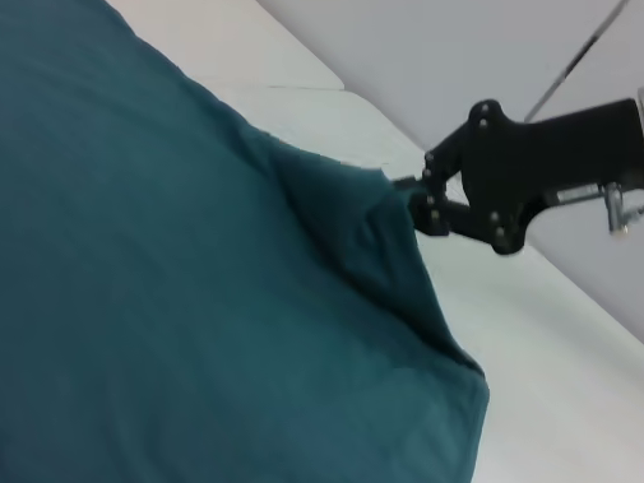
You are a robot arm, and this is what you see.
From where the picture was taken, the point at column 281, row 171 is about 22 inches away.
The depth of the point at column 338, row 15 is 36 inches.
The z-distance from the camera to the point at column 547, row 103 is 32 inches.
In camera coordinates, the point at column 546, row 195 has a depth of 18 inches.
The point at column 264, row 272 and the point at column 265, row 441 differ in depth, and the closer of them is the point at column 265, row 441.
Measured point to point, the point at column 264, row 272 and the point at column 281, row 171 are 5 inches apart.
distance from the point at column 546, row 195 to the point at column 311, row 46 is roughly 21 inches
